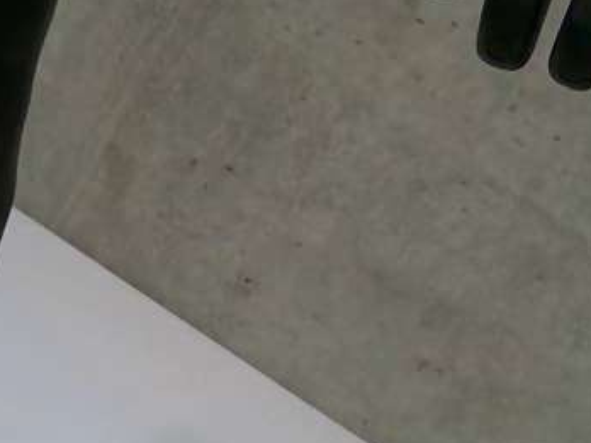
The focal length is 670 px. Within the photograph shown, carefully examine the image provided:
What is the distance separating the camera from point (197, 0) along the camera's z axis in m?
0.67

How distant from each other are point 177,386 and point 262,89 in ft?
0.98

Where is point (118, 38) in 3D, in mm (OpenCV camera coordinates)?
(-182, -189, 693)

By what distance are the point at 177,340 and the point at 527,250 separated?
36.0 cm

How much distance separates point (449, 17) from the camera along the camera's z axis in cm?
63.1

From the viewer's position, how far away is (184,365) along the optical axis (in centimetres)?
64.1

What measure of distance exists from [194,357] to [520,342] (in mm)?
327

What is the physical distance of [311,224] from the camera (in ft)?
2.25

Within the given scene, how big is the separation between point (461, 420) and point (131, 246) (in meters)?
0.39

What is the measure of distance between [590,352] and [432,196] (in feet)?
0.73

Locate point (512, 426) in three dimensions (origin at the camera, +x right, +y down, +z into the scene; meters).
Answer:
(0.224, 0.212, 0.682)

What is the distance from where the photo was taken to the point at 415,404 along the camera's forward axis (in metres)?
0.70

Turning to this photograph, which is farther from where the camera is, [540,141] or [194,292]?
[194,292]

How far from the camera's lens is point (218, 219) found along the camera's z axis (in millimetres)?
704

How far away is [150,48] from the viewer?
689mm

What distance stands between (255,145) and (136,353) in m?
0.24

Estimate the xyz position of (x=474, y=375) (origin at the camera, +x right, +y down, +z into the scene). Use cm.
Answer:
(18.4, 15.9, 68.1)

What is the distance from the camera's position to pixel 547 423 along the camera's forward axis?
26.55 inches

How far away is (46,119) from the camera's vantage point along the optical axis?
722mm
